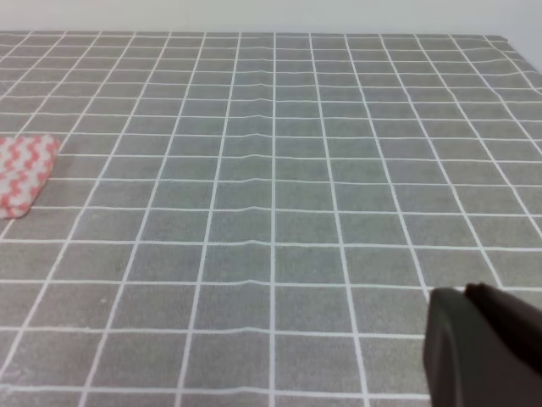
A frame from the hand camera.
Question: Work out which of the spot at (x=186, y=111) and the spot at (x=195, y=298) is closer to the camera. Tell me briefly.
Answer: Looks like the spot at (x=195, y=298).

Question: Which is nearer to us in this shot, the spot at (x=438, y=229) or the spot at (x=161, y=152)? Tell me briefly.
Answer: The spot at (x=438, y=229) is nearer the lens.

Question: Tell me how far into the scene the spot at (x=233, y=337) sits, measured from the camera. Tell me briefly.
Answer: The depth is 30.6 cm.

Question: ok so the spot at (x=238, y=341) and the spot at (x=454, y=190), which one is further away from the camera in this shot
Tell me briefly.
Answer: the spot at (x=454, y=190)

